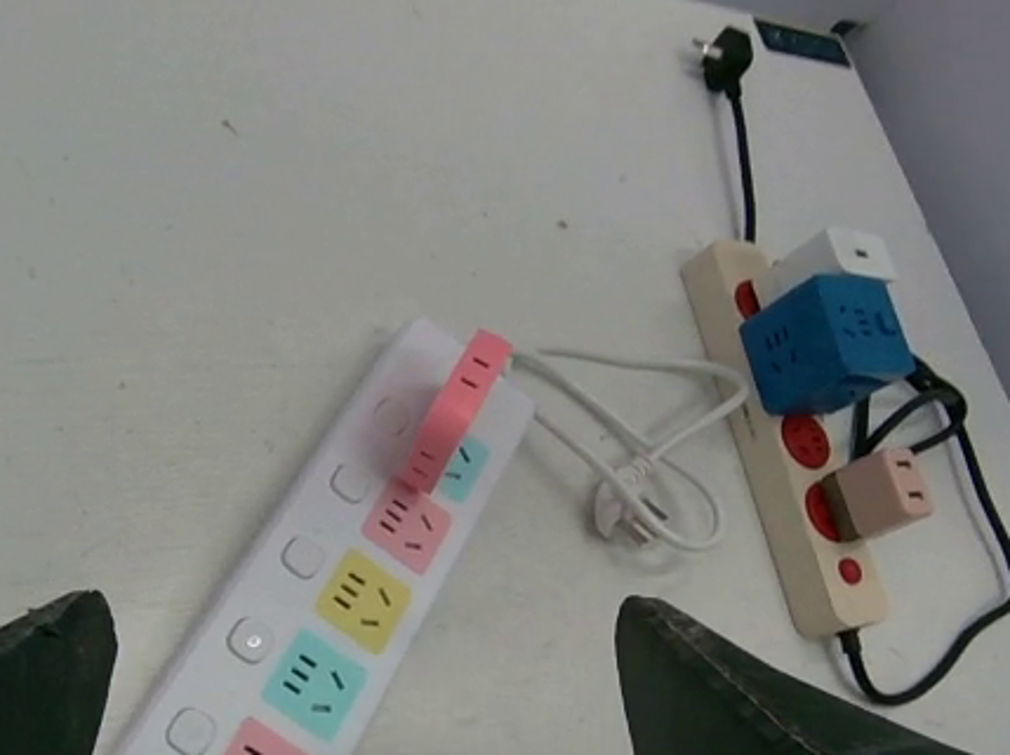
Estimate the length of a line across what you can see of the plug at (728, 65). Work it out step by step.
True span ≈ 4.6 cm
Edge pixels: (719, 34), (738, 95)
Span in the image = √((738 - 719)² + (95 - 34)²) = 64 px
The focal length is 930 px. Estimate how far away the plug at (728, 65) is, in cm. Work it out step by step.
Distance from the camera = focal length × true span / span in the image = 930 × 4.6 / 64 = 66.8 cm
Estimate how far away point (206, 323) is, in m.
0.43
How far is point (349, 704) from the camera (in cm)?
36.6
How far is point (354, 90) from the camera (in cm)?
52.3
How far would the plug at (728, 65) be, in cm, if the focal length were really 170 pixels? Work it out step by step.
Distance from the camera = focal length × true span / span in the image = 170 × 4.6 / 64 = 12.2 cm
